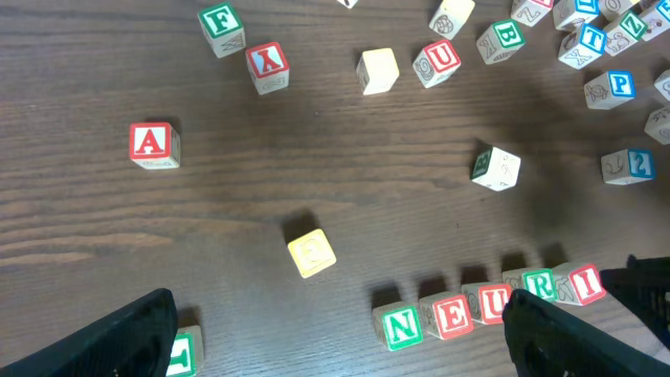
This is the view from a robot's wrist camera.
Operator: What translation of the gripper, in its own frame, lands the fingertips on the green-lettered cube located at (222, 25)?
Robot: 4.0 inches left; 2.8 inches up; 10.2 inches forward
Operator: Report the depth value at the yellow-faced cube located at (310, 249).
Robot: approx. 10.6 inches
Operator: How far are the fingers' ends from the pale cube located at (629, 169)?
Robot: approx. 15.2 inches
Operator: For the yellow-faced cube located at (310, 249), what's the left/right correction for the gripper?
Robot: 0.8 inches left
